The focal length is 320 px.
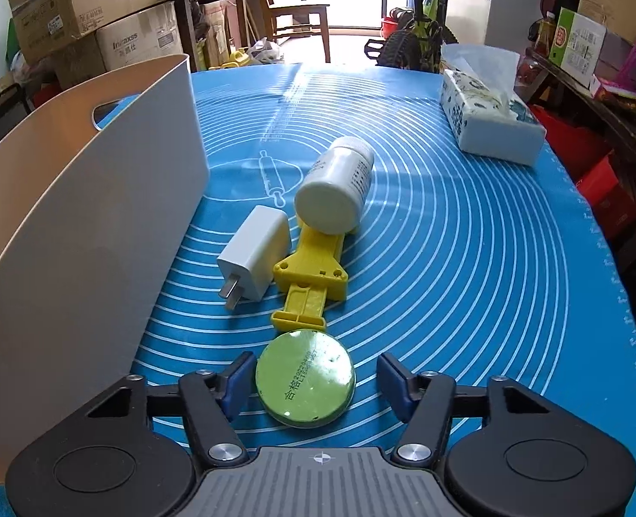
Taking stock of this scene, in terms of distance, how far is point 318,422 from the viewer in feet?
0.390

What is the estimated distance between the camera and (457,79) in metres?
0.306

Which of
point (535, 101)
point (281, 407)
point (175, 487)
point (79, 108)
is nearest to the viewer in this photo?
point (175, 487)

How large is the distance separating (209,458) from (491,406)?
69 mm

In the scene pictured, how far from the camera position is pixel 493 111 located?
0.255m

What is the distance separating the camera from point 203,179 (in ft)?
0.800

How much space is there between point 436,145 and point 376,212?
0.131 m

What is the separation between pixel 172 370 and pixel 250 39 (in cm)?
201.7

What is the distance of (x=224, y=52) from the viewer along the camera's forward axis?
135.8cm

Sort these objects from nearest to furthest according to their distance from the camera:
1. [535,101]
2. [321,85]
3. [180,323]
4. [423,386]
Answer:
[423,386] < [180,323] < [321,85] < [535,101]

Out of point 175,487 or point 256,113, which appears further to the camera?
point 256,113

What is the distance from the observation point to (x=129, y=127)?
0.131 m

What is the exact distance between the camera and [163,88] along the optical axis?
15.5cm

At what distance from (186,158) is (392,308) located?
0.564 ft

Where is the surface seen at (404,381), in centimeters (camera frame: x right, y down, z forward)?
(2.8, 4.0, 9.6)

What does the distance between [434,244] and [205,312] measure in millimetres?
161

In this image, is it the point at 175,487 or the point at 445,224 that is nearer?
the point at 175,487

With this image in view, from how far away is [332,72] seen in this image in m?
0.448

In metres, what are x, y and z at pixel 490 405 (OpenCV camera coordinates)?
(0.045, 0.038, 0.069)

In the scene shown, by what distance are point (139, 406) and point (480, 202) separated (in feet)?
0.884

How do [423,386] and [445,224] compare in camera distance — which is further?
[445,224]

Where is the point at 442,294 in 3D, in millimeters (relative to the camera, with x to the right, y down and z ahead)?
(79, 22, 192)

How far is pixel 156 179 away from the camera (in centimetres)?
17.0
